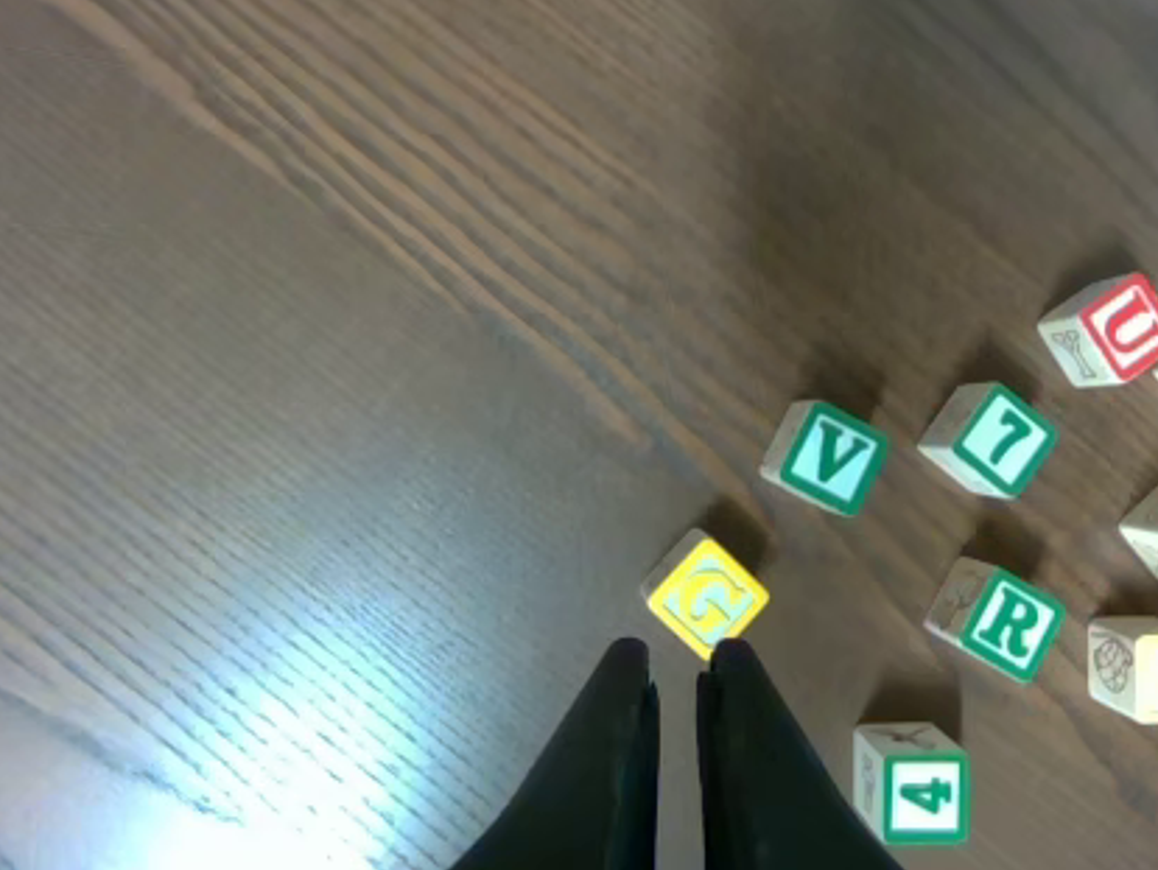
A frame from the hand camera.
Let's figure out how wide the yellow block at pixel (709,597) is.
a: 4.8 centimeters b: 3.0 centimeters
b

What is the true 3D distance from the yellow block at pixel (709,597) to the green-framed cube at pixel (826,451)?
a: 13.5 centimeters b: 6.1 centimeters c: 2.8 centimeters
b

